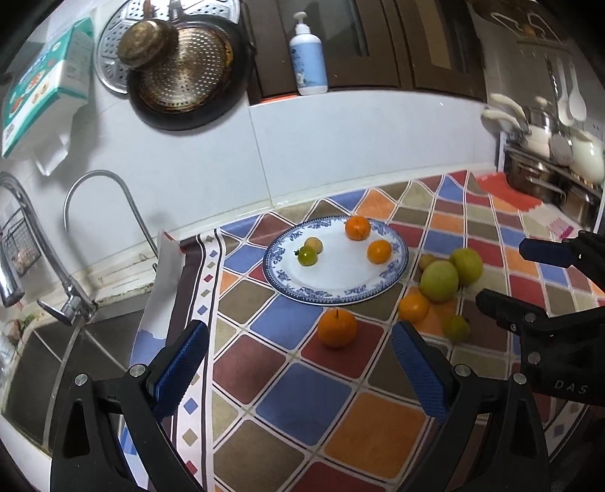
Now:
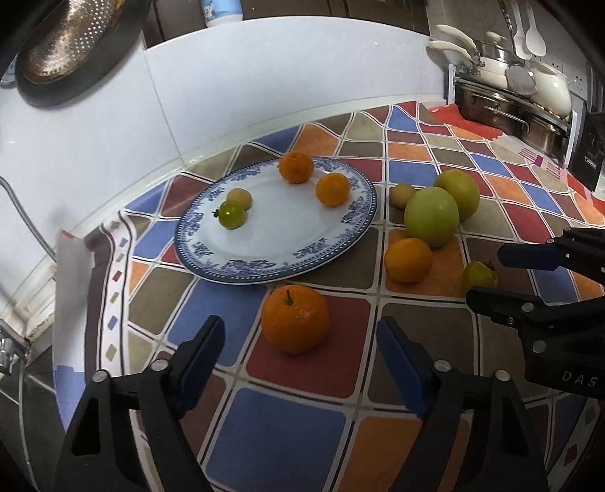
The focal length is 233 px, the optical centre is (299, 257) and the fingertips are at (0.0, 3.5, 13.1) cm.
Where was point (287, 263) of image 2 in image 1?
[339, 296]
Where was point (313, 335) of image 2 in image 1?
[345, 339]
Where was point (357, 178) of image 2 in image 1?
[399, 243]
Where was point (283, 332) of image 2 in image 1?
[328, 333]
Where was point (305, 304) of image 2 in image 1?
[345, 320]
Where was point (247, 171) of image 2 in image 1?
[321, 222]
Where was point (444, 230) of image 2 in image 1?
[444, 292]
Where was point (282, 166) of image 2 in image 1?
[347, 226]
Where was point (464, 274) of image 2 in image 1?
[449, 323]
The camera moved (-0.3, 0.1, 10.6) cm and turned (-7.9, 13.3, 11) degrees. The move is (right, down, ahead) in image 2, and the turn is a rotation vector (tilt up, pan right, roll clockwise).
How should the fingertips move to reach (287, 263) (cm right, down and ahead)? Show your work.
In image 1: (339, 296)
Lens distortion: small
With the camera's turn undone = (339, 296) rotated by (7.9, -13.3, -11) degrees = (288, 260)
Shift in y = 260 - 263 = -3 px, too small to triangulate
Estimated depth: about 17.5 cm
Right of the camera = (x - centre x) * depth / focal length = (287 - 299) * 17.5 / 233 = -0.9 cm
Down from the camera = (y - centre y) * depth / focal length = (263 - 257) * 17.5 / 233 = 0.5 cm
From the fingertips = (right, down, depth) - fingertips = (-0.9, 0.5, 17.5) - (0.0, 3.5, 13.1) = (-0.9, -3.0, 4.4) cm
Would the fingertips close on that exact spot? no
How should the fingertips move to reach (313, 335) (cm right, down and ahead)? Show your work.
In image 1: (345, 339)
Lens distortion: too large to triangulate
Estimated depth: about 12.3 cm
Right of the camera: about 0.8 cm
Down from the camera: about 4.3 cm
From the fingertips = (right, down, depth) - fingertips = (0.8, 4.3, 12.3) - (0.0, 3.5, 13.1) = (0.8, 0.8, -0.8) cm
Would the fingertips close on that exact spot? yes
